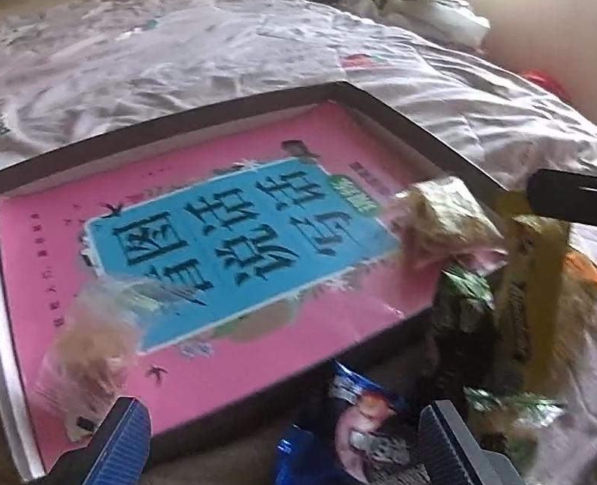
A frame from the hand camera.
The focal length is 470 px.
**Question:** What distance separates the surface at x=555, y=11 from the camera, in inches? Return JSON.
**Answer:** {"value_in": 55.3}

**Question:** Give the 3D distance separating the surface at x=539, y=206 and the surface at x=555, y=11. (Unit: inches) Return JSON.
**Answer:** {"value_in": 68.5}

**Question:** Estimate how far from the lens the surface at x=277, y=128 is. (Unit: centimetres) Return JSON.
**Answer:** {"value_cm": 37.2}

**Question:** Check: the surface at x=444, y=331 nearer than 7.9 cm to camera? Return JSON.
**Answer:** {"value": false}

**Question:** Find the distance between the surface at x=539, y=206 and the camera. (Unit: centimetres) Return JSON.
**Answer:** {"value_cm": 16.5}

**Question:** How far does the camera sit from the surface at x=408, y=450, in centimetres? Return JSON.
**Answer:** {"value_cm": 17.6}

